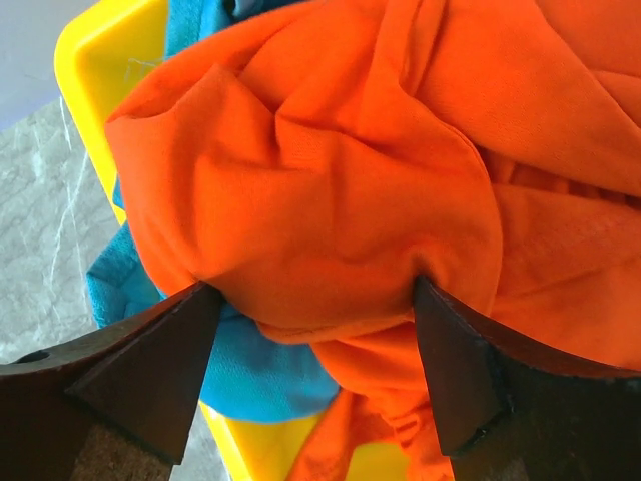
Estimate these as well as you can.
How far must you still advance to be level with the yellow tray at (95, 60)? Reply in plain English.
Measured along the approach axis, the fingertips are short of the yellow tray at (95, 60) by 7.3 cm.
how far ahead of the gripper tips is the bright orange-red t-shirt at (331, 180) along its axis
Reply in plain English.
Counting only the direction the gripper points, the bright orange-red t-shirt at (331, 180) is ahead of the jaw tips by 1.3 cm.
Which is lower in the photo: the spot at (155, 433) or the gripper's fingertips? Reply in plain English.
The spot at (155, 433) is lower in the photo.
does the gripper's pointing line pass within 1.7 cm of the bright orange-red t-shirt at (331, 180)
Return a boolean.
false
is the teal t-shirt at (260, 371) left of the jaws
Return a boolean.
true
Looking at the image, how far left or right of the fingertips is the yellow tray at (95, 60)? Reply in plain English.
Taken left-right from the claw, the yellow tray at (95, 60) is located 8.9 cm left.
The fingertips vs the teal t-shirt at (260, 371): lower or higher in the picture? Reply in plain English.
The fingertips are higher in the picture.
